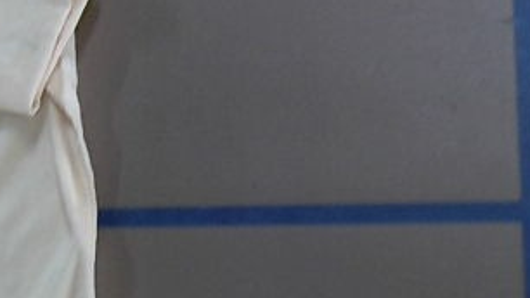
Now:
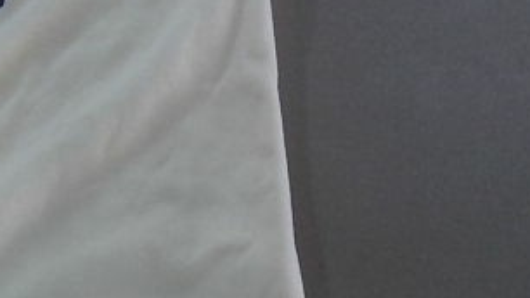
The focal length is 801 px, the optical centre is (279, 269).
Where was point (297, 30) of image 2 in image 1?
out of view
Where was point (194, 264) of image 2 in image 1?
out of view
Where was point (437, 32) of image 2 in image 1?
out of view
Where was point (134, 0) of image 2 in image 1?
out of view
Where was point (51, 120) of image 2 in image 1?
out of view
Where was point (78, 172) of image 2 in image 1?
out of view
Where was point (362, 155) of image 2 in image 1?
out of view
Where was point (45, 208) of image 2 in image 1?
out of view
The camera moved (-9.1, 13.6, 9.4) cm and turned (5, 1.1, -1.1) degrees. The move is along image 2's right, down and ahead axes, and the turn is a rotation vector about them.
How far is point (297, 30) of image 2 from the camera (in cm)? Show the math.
Match in image 1: out of view, so can't triangulate
Depth: about 27.9 cm
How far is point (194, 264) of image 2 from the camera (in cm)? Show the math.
Match in image 1: out of view, so can't triangulate
Depth: about 25.2 cm
